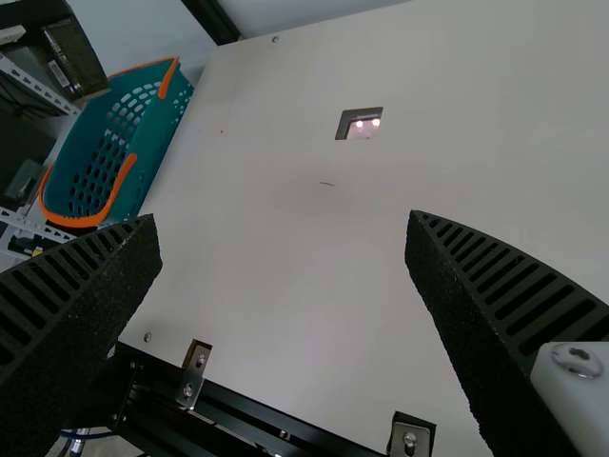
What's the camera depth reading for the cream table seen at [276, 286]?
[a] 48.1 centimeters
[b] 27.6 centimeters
a
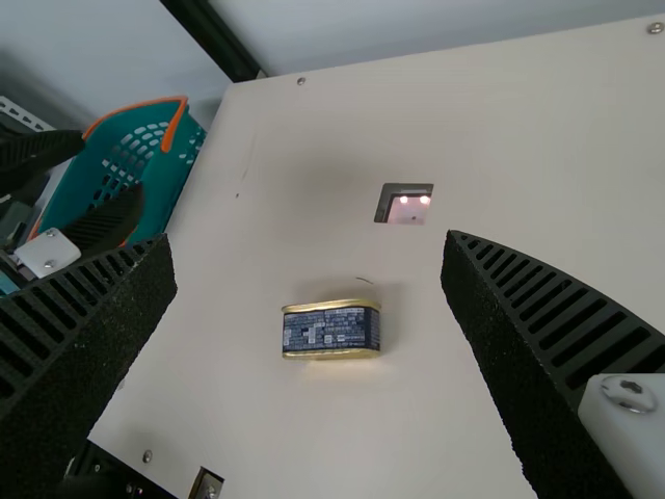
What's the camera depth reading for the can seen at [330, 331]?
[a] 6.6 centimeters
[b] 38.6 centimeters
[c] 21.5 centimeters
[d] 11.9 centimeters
b
